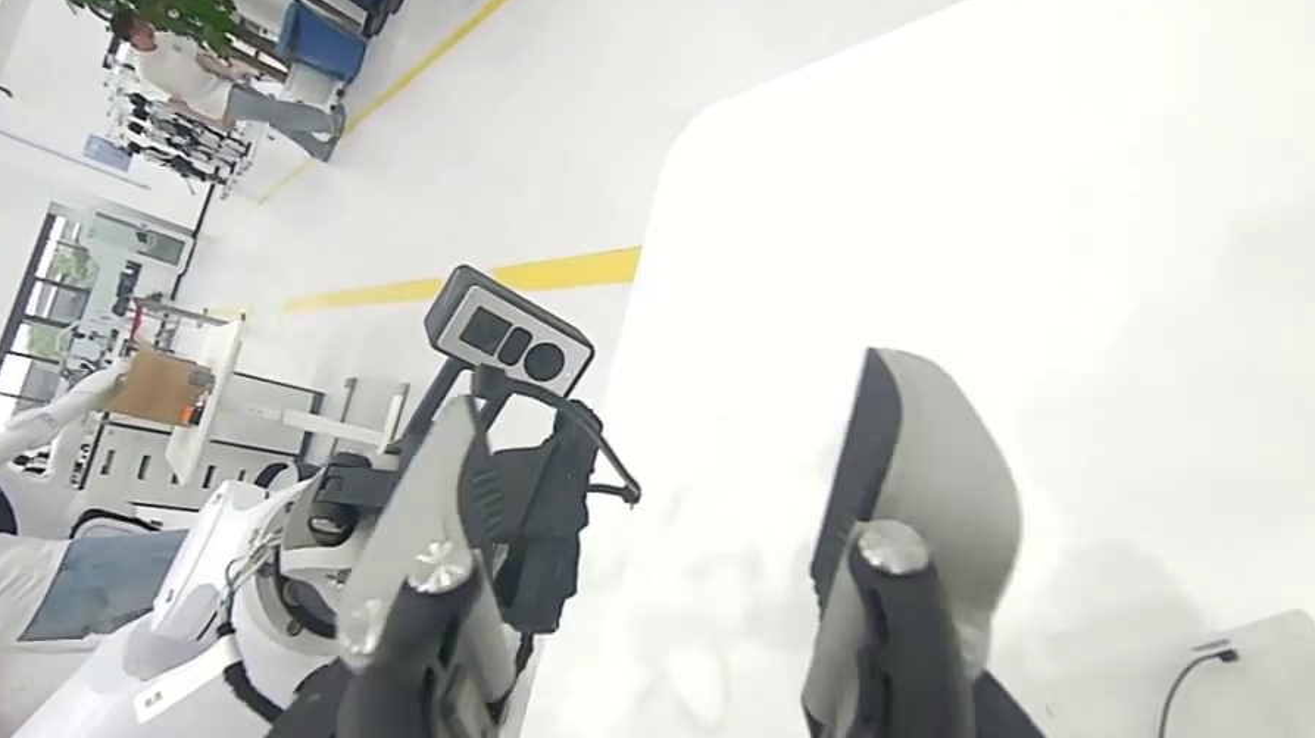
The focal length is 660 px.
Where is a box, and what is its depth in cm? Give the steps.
Position in the image: (164, 387)
Edge pixels: (147, 420), (178, 357)
Apparent size = sqrt((178 - 147)**2 + (420 - 357)**2) = 70 px
Physical size ~ 24.4 cm
Depth = focal length * physical size / apparent size = 660 * 24.4 / 70 = 230.1 cm
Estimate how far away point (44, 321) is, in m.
4.922
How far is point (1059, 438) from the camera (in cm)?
27.2
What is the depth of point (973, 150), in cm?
34.2
